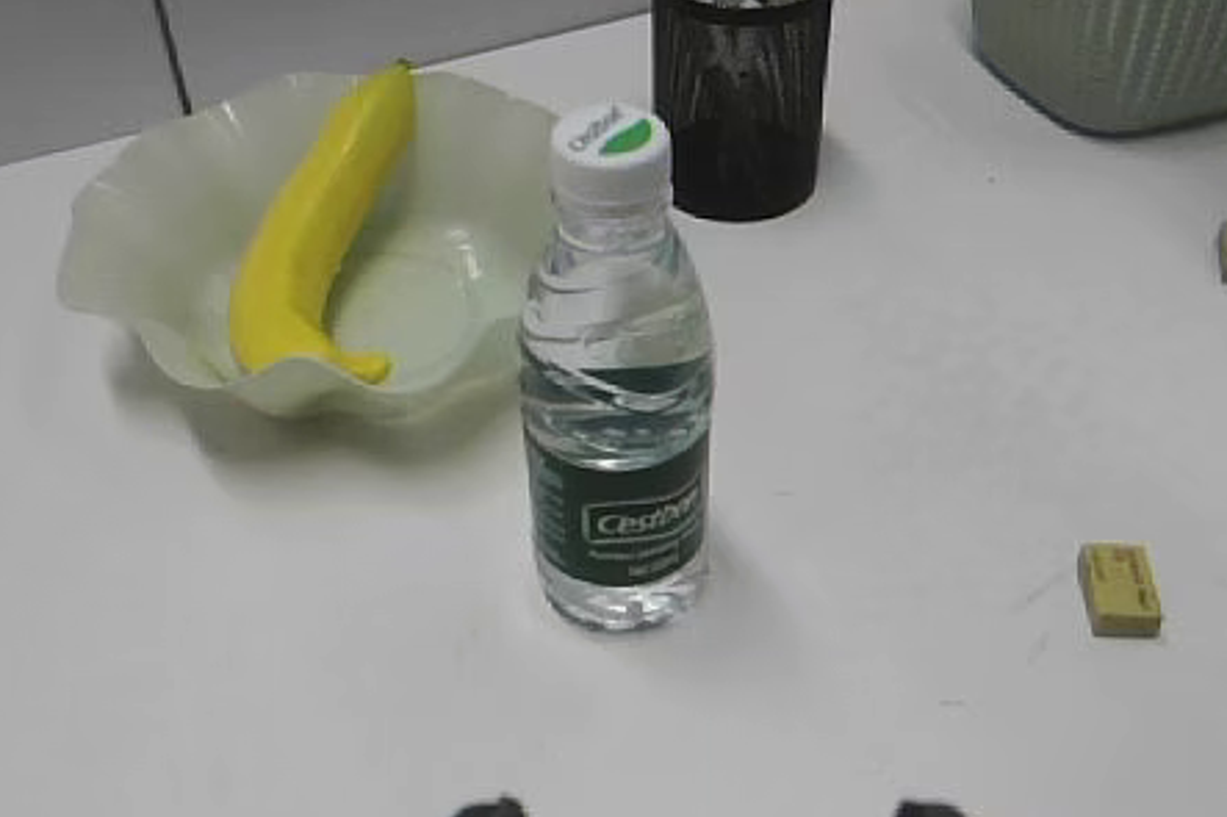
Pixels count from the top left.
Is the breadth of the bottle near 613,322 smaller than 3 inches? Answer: yes
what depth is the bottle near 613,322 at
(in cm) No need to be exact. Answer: Estimated at 37 centimetres.
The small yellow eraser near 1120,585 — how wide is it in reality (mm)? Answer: Something like 24 millimetres.
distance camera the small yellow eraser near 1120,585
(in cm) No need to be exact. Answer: I'd estimate 46 centimetres.
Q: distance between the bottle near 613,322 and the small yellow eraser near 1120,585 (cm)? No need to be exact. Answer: ~20 centimetres
